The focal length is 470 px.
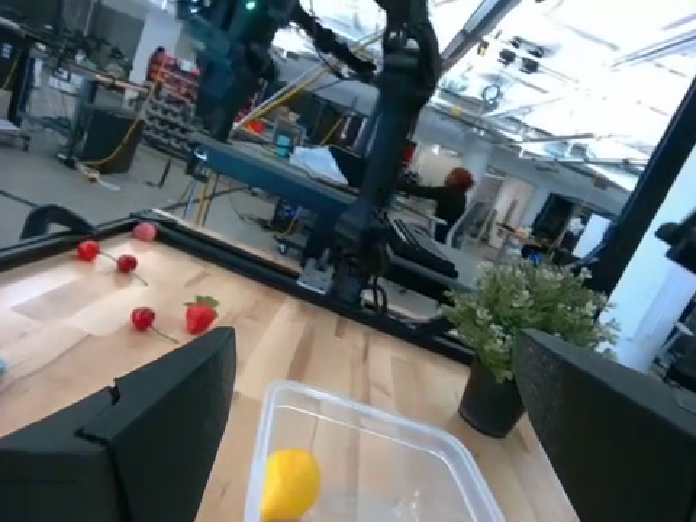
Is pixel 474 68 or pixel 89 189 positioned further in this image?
pixel 474 68

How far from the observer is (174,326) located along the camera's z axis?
0.518m

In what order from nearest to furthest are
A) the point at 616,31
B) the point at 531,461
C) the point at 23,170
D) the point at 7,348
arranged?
the point at 7,348 → the point at 531,461 → the point at 23,170 → the point at 616,31

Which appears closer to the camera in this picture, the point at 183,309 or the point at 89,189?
the point at 183,309

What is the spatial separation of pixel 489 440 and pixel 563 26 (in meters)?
4.606

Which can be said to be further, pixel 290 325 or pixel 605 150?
pixel 605 150

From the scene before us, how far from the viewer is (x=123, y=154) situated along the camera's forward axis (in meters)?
3.702

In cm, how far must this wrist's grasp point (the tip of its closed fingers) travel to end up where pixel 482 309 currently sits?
39.8

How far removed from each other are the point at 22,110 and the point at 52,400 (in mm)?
4136

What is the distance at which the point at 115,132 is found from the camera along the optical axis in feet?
11.752

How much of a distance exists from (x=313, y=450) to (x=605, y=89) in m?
4.759

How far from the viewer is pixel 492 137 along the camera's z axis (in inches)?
178.84

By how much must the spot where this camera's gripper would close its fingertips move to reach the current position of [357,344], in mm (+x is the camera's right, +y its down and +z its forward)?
(6, 99, 562)

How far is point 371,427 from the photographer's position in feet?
1.286

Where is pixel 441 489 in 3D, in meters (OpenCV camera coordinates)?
(0.075, 0.183, 0.375)

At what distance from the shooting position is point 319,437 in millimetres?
401

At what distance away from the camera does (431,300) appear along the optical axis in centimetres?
99.3

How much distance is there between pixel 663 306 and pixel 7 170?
14.782 ft

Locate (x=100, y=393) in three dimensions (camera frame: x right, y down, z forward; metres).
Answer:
(-0.038, 0.020, 0.070)

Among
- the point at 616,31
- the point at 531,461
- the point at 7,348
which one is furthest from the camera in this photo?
the point at 616,31

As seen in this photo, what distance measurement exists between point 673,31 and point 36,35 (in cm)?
494.1

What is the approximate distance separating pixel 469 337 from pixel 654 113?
464.7 cm

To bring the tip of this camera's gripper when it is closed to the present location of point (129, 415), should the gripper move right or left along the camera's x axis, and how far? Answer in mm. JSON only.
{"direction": "left", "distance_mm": 37}

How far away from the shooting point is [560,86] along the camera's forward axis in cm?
432.1

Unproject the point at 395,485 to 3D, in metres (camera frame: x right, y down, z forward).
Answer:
(0.040, 0.189, 0.394)

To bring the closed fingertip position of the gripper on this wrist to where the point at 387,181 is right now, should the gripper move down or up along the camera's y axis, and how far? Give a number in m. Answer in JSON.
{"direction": "up", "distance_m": 0.139}

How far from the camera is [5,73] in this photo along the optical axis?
11.320ft
